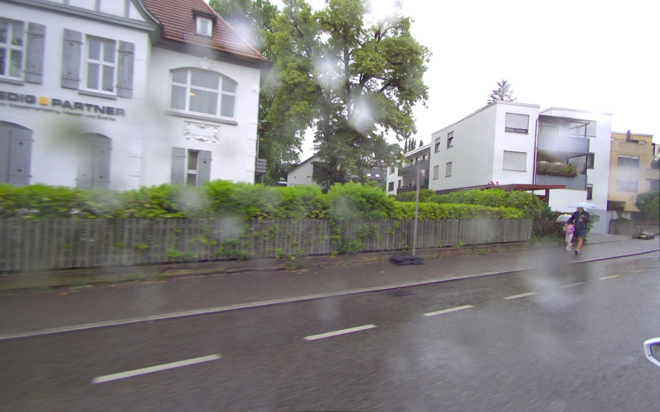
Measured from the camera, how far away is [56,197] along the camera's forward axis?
5587 millimetres

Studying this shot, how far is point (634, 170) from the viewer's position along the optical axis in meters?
40.7

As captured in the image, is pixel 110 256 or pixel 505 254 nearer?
pixel 110 256

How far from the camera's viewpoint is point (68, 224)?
5612 mm

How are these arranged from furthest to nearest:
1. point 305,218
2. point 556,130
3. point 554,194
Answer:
point 556,130 > point 554,194 > point 305,218

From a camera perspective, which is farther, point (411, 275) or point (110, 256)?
point (411, 275)

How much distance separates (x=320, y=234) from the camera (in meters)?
8.07

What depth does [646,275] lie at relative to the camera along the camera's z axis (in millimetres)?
8334

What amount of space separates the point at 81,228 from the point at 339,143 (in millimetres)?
19249

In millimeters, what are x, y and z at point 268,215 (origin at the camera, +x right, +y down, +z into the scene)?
(-1405, 145, 7417)

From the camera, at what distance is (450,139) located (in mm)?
31873

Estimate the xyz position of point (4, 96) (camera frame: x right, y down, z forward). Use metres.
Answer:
(-11.03, -3.61, 11.38)

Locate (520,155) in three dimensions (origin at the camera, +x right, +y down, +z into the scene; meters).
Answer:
(14.48, -3.94, 25.99)

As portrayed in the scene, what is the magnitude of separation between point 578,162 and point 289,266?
27954mm

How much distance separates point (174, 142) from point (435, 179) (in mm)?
26706

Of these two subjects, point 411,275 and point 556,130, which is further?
point 556,130

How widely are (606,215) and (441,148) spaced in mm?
18997

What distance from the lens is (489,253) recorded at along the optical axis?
1112 cm

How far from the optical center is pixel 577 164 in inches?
1045

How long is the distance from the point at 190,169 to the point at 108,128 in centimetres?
335

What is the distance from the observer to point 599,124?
3101 centimetres

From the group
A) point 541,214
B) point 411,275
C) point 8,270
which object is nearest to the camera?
point 8,270

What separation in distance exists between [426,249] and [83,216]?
324 inches
